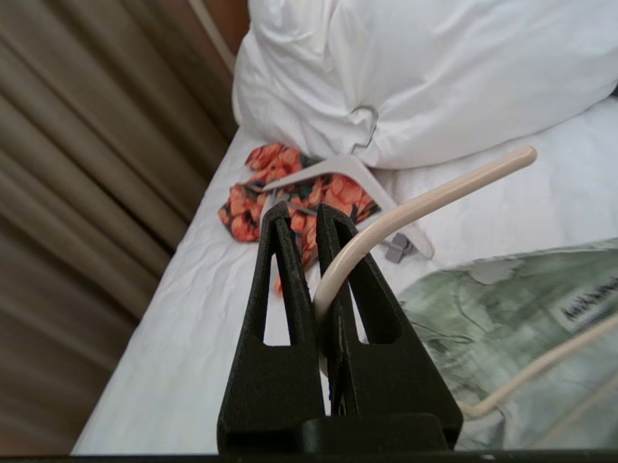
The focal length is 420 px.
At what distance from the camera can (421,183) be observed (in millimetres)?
788

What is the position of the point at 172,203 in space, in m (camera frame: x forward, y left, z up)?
(1.700, 0.578, 0.117)

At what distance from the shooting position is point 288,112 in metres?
0.94

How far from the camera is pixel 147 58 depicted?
1660 millimetres

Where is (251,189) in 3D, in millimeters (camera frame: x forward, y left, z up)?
(958, 136, 98)

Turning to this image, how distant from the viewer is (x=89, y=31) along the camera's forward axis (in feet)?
4.85

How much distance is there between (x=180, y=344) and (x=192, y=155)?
117.6 cm

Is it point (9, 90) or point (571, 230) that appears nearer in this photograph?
point (571, 230)

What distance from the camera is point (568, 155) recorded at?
2.236 ft

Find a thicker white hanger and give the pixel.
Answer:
[351, 170]

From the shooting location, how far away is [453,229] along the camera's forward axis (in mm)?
693

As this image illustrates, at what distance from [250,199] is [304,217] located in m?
0.16

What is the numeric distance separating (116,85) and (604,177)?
1594 millimetres

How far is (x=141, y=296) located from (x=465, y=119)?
4.134 ft

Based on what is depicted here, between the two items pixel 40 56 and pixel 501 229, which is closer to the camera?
pixel 501 229

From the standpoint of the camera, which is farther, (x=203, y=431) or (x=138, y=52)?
(x=138, y=52)

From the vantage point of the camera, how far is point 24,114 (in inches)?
50.03

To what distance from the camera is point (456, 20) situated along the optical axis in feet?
2.13
